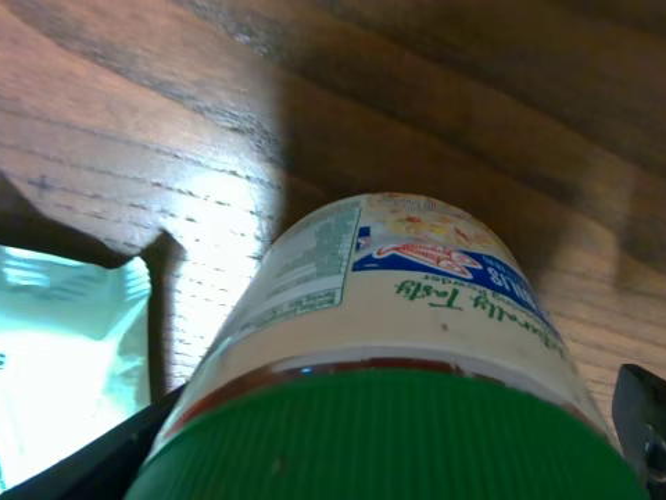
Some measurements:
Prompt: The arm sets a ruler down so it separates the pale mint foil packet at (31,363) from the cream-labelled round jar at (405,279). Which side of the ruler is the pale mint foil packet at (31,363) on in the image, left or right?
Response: left

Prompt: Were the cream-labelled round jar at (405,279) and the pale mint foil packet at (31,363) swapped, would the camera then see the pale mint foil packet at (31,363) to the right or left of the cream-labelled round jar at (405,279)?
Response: right

